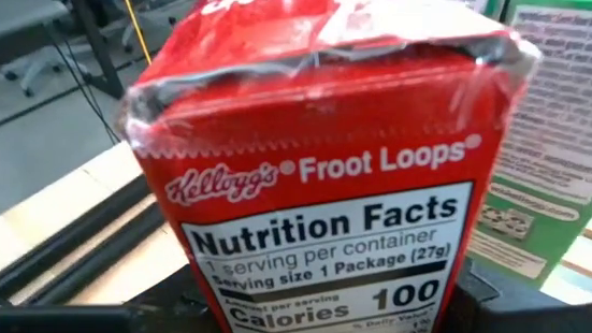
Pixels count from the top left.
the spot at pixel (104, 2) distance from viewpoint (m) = 2.539
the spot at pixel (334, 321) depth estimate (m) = 0.061
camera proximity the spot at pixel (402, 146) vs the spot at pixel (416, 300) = spot at pixel (402, 146)
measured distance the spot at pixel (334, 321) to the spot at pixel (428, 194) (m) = 0.030
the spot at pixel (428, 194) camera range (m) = 0.045
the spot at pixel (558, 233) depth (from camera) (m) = 0.120
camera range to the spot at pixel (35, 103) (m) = 2.230
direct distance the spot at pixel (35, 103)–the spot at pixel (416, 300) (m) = 2.796
